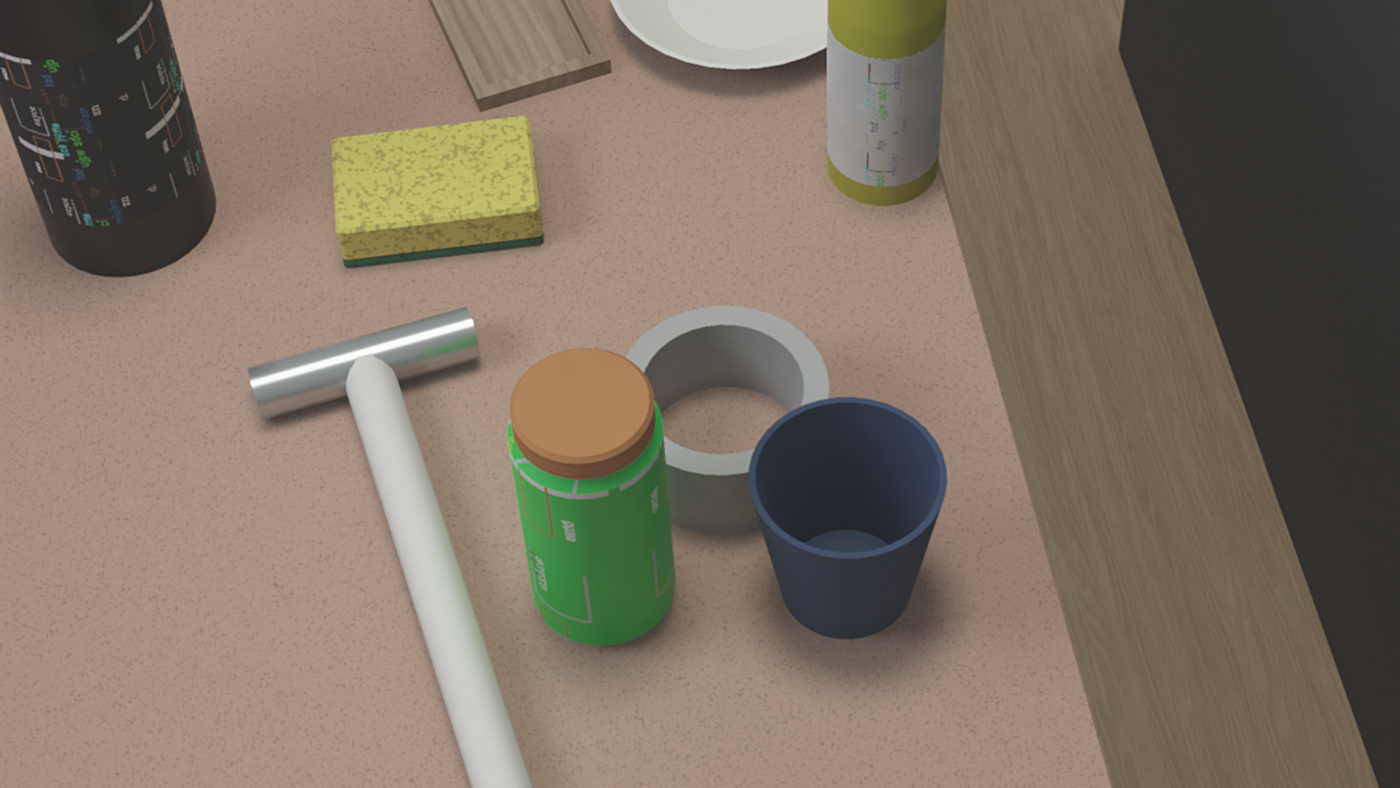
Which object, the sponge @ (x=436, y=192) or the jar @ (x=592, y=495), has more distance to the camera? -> The sponge.
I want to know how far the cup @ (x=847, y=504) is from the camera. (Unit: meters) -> 1.167 meters.
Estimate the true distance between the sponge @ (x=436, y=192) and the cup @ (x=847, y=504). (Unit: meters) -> 0.278 meters.
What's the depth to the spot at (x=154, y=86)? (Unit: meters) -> 1.218 meters.
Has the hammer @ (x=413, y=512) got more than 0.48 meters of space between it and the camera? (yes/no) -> Yes.
